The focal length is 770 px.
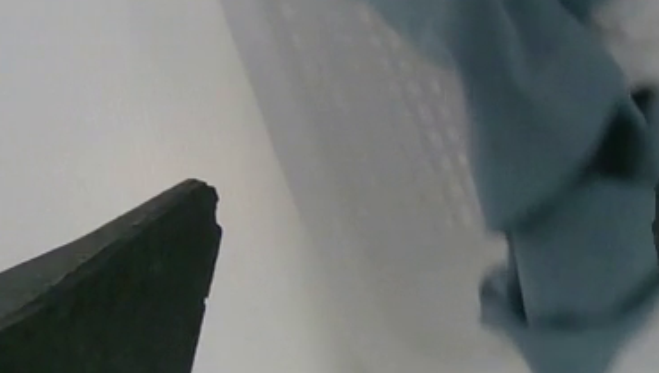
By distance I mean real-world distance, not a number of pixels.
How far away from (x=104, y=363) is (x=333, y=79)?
0.163 meters

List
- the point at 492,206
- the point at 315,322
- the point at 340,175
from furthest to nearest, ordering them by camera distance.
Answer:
the point at 315,322 → the point at 340,175 → the point at 492,206

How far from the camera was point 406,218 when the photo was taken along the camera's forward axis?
258 mm

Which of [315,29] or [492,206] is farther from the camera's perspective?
[315,29]

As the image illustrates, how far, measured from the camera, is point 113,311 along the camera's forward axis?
0.353 ft

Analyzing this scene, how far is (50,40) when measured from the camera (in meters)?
0.416

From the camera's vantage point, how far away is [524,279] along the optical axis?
19.3 cm

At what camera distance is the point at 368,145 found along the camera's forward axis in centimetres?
25.8

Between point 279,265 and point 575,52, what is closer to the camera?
point 575,52

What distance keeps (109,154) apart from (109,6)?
0.246ft

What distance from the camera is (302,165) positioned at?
24.3 centimetres

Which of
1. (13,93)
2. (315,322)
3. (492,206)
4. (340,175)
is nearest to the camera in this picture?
(492,206)

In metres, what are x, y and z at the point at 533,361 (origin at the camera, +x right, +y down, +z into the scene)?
(0.053, 0.045, 0.199)

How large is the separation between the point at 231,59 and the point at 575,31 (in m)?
0.213

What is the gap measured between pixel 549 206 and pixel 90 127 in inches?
11.20

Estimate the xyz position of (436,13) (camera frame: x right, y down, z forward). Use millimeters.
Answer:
(28, -44, 192)

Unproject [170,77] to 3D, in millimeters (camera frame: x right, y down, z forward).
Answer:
(-76, -54, 387)

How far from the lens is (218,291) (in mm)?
381

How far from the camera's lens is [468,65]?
0.187 m

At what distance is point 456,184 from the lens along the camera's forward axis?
27.3cm

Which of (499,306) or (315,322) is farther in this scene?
(315,322)

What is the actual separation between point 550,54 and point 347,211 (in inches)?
3.34
